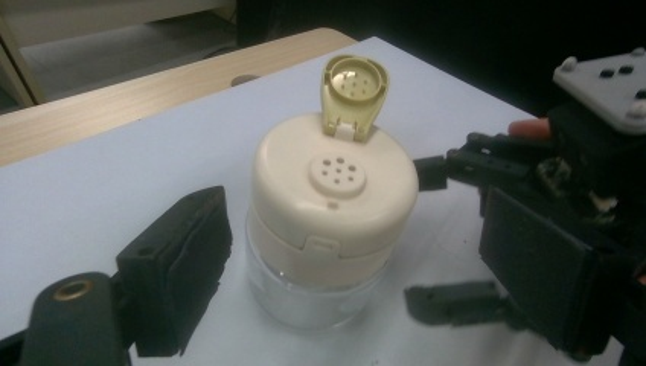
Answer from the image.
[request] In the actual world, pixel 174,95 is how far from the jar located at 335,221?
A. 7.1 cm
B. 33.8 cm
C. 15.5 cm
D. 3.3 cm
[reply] B.
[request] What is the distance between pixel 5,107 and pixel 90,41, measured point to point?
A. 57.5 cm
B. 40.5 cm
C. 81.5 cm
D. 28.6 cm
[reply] A.
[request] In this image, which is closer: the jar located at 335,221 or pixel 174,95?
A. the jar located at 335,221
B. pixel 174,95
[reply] A.
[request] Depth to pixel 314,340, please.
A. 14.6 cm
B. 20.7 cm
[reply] B.
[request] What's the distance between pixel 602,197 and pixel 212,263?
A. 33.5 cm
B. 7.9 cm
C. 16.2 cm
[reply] C.
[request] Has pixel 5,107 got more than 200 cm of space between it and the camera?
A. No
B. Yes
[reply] A.
